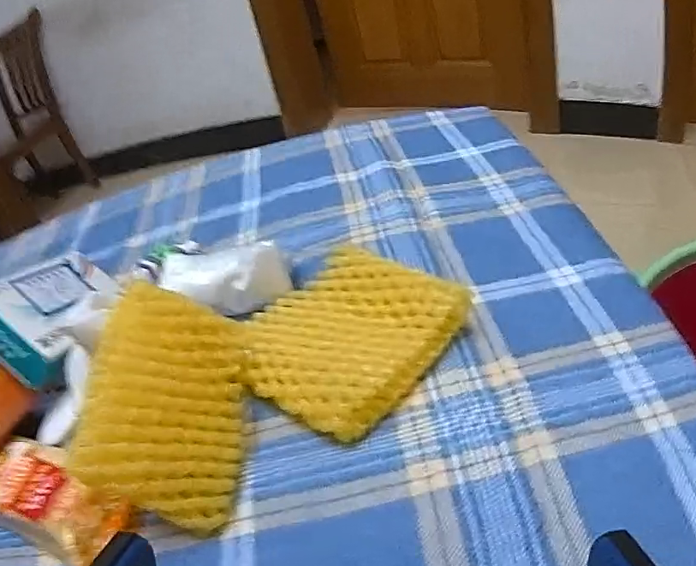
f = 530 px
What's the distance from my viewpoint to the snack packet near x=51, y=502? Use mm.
165 mm or so.

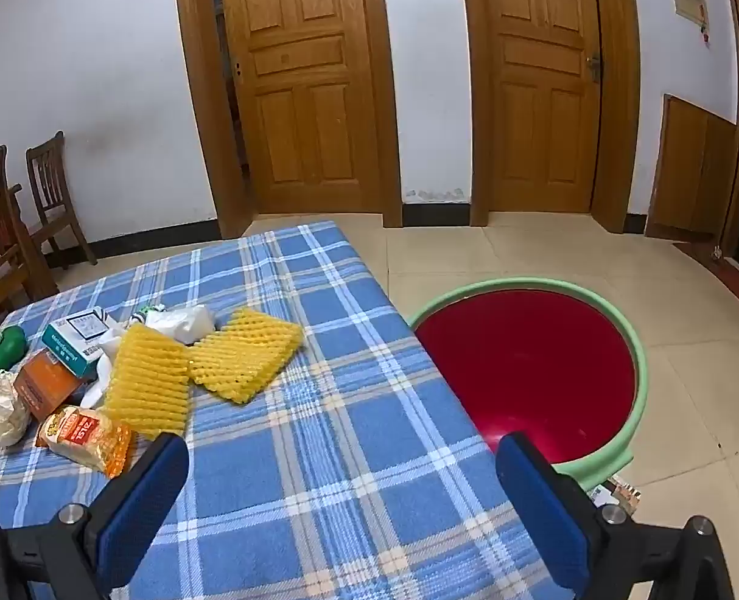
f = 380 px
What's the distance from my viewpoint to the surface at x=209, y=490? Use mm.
186 mm or so.

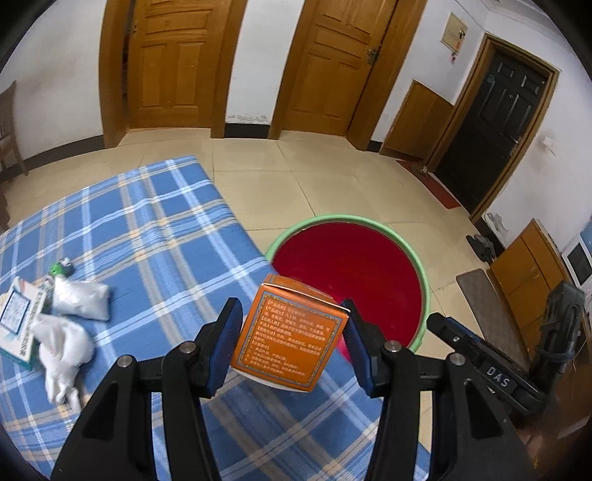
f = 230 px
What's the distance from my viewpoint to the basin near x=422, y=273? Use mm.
301 mm or so.

